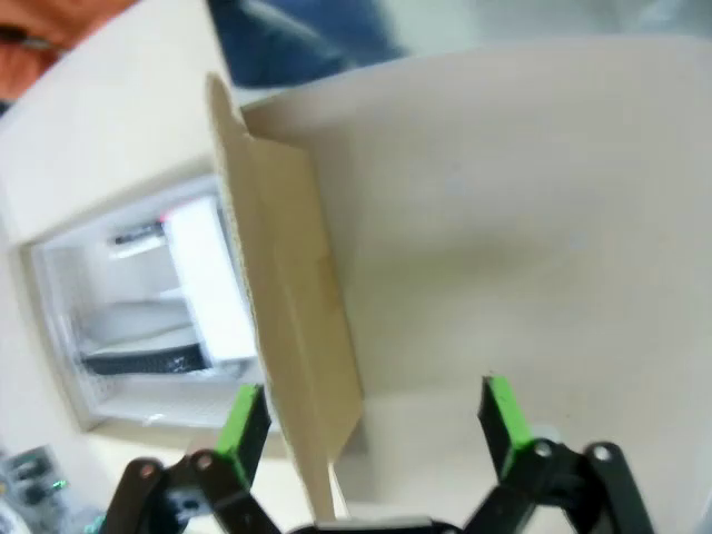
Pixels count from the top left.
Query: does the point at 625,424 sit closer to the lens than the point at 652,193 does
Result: nope
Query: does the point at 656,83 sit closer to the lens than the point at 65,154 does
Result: yep
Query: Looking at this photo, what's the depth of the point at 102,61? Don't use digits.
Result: twenty-four centimetres
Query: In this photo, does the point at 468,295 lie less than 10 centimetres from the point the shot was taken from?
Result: nope
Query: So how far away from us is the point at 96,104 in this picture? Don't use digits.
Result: twenty-six centimetres
